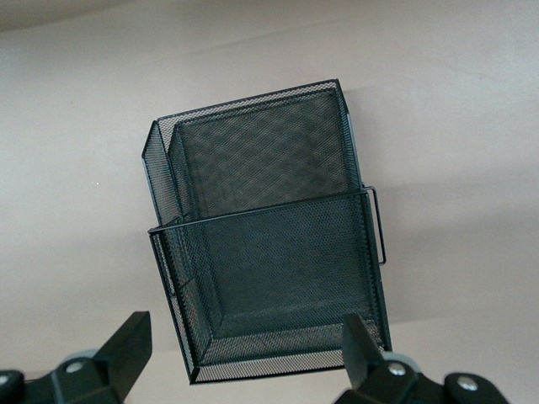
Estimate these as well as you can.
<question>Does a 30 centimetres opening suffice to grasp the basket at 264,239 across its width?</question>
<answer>yes</answer>
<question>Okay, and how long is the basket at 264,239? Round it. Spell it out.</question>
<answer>thirty-seven centimetres</answer>
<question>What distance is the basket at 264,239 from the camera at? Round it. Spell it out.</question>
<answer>fifty-one centimetres</answer>
